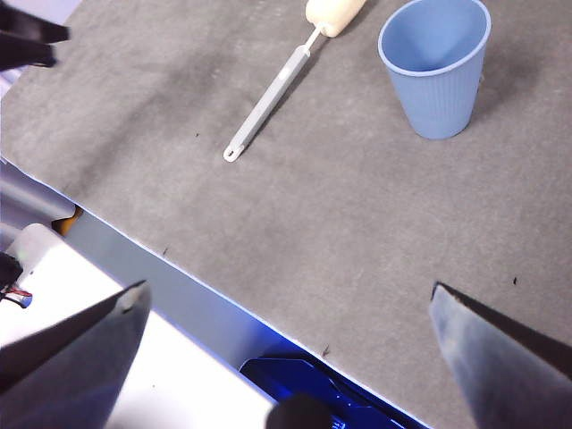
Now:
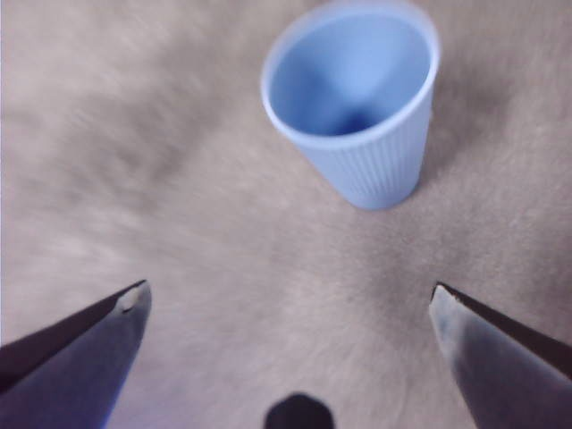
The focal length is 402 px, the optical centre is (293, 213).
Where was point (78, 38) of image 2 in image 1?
[212, 16]
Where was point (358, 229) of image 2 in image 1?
[423, 151]
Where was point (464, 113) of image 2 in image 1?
[507, 77]
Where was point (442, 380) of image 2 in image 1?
[471, 239]
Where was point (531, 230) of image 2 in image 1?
[543, 153]
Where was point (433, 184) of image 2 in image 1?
[480, 124]
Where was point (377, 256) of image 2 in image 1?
[435, 168]
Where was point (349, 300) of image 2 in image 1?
[413, 195]
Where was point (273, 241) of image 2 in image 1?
[361, 159]
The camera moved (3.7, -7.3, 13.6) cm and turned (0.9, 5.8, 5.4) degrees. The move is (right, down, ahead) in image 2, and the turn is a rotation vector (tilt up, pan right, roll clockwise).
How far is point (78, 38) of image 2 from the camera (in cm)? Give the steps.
Match in image 1: (212, 16)
Lens distortion: small
Corrected for the turn = (212, 16) rotated by (-0.9, -5.8, -5.4) degrees = (151, 29)
Shift in x = 151 - 78 = 73 px
Pixels from centre = 151 - 293 = -142 px
Depth = (focal length × move right - pixels from centre × move ahead) / shift = (402 × 3.7 - (-142) × 13.6) / 73 = (1487.4 - (-1931.2)) / 73 = 3418.6 / 73 = 46.8 cm
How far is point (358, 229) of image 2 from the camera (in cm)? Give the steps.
Match in image 1: (423, 151)
Lens distortion: small
Corrected for the turn = (423, 151) rotated by (-0.9, -5.8, -5.4) degrees = (373, 149)
Shift in y = 149 - 229 = -80 px
Pixels from centre = 149 - 213 = -64 px
Depth = (focal length × move down - pixels from centre × move ahead) / shift = (402 × (-7.3) - (-64) × 13.6) / (-80) = (-2934.6 - (-870.4)) / (-80) = -2064.2 / (-80) = 25.8 cm
